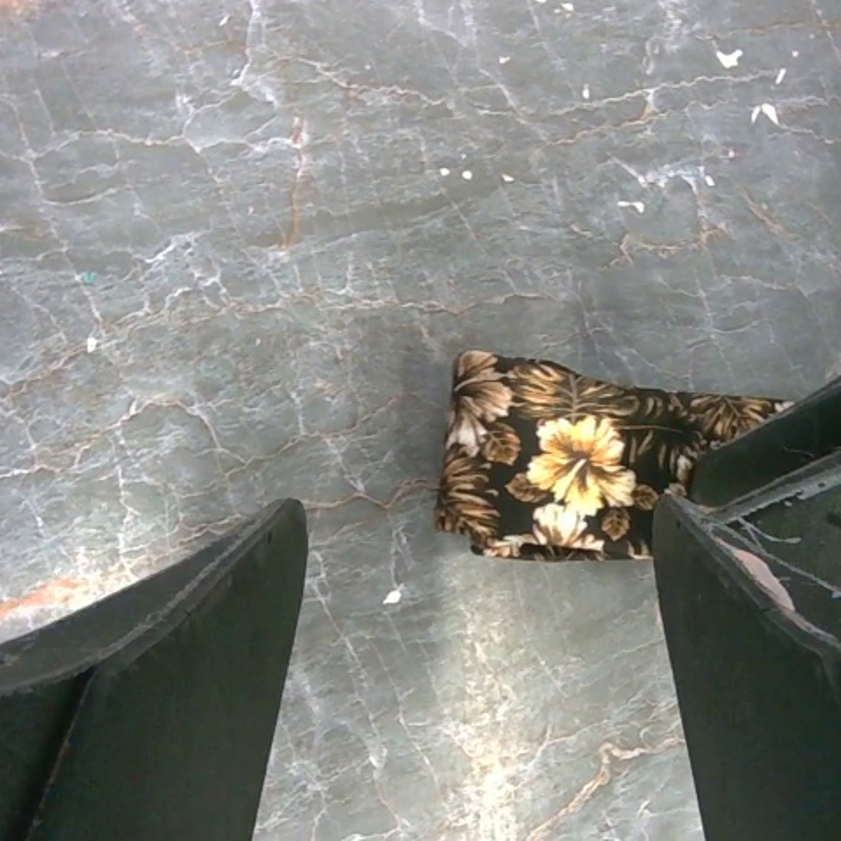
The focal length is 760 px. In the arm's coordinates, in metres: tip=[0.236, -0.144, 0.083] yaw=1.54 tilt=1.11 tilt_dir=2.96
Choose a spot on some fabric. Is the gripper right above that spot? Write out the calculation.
Fabric: at (570, 447)
Going straight down, the gripper lands at: (406, 537)
Error right in the picture: about 0.034 m
Error up in the picture: about 0.021 m
Picture right, in the arm's axes = (cos(yaw), sin(yaw)) = (cos(1.54), sin(1.54)) = (0.031, 1.000)
Picture up, in the arm's axes = (-sin(yaw), cos(yaw)) = (-1.000, 0.031)
Move = error right * picture right + error up * picture up = 0.034 * (0.031, 1.000) + 0.021 * (-1.000, 0.031) = (-0.020, 0.035) m
Goal = tip + move = (0.236, -0.144) + (-0.020, 0.035) = (0.216, -0.109) m
Length of the move = sqrt((-0.020)^2 + 0.035^2) = 0.040 m
Lined up (within 0.02 m)? 0.040 >= 0.02, so no
